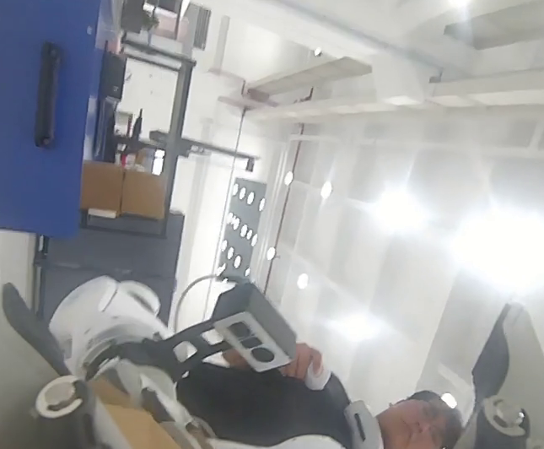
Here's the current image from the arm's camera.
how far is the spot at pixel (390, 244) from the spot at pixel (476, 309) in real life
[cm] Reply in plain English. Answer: Straight line: 171 cm.
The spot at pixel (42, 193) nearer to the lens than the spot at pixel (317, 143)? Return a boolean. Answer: True
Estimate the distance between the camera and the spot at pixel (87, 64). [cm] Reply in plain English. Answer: About 61 cm from the camera.
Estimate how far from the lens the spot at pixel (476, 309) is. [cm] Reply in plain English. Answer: Looks like 561 cm.
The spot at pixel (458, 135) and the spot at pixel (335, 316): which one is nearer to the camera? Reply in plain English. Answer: It looks like the spot at pixel (458, 135) is nearer.
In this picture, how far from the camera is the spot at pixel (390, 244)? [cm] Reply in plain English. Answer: Somewhere near 665 cm.
